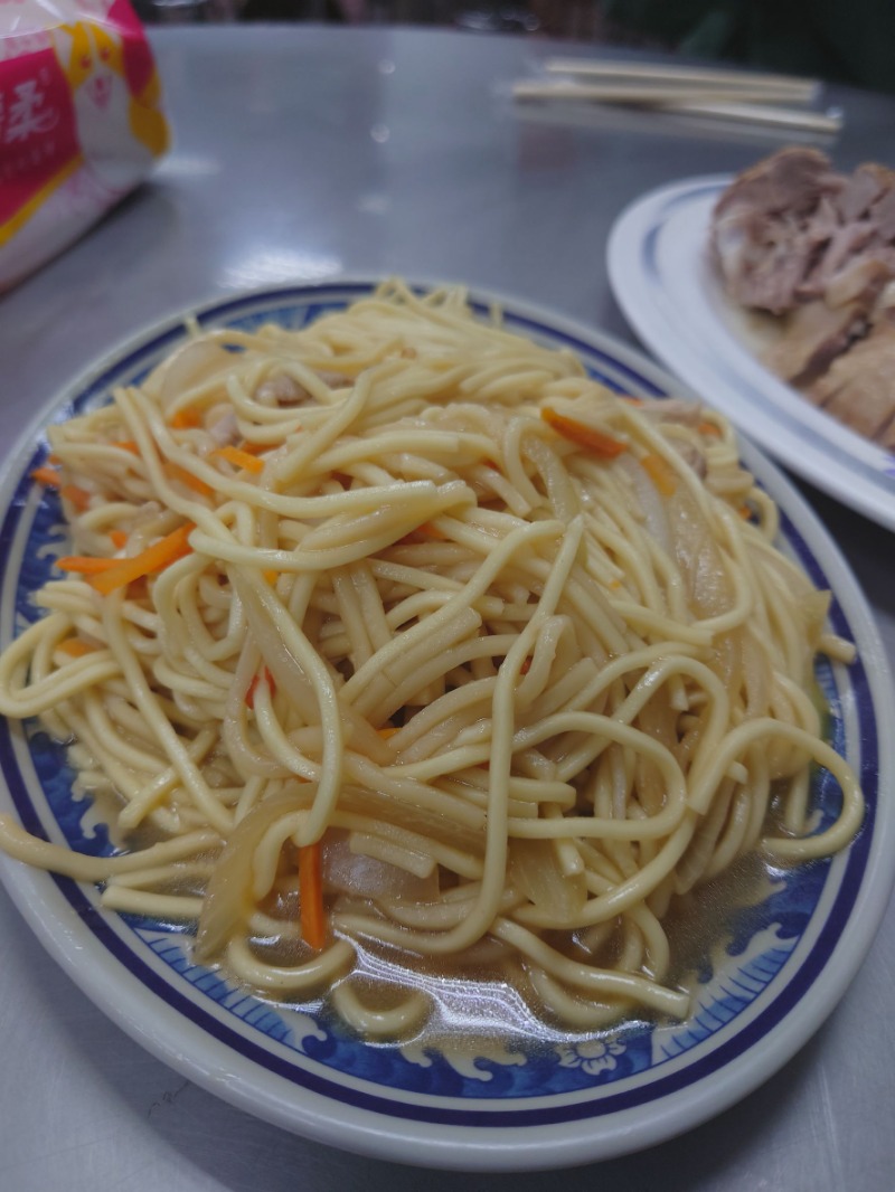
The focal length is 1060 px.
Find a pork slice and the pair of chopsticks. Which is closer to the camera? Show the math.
Pork slice: at (773, 227), depth ≈ 44.9 cm
Pair of chopsticks: at (685, 92), depth ≈ 60.6 cm
Depths: 44.9 < 60.6
Closer: pork slice
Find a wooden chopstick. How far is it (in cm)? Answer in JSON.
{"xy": [686, 104], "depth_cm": 60.8}
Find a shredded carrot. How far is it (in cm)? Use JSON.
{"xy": [311, 896], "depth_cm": 26.4}
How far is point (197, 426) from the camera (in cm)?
31.5
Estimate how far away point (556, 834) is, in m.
0.27
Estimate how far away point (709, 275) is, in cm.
44.6
